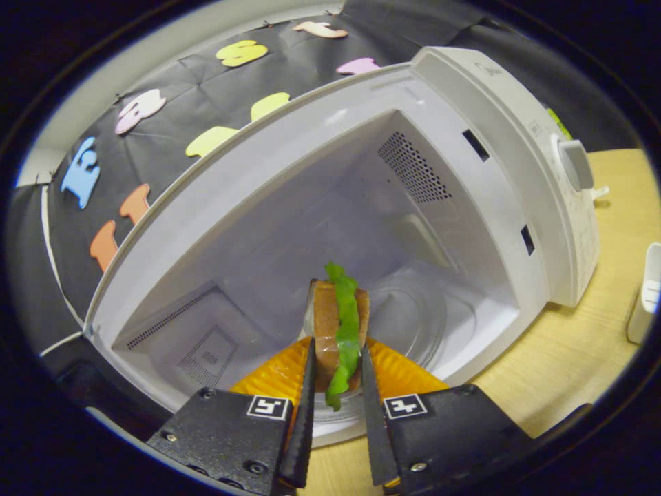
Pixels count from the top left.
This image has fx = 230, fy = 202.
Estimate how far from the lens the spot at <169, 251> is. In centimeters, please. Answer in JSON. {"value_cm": 8.8}
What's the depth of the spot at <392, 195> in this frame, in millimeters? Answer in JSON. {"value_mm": 182}
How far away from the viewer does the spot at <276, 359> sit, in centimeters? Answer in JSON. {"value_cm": 10.4}
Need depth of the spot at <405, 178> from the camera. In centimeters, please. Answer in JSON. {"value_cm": 14.1}
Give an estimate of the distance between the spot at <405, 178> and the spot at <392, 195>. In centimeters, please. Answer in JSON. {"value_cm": 4.2}
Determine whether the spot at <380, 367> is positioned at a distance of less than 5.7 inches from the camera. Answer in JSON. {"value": true}
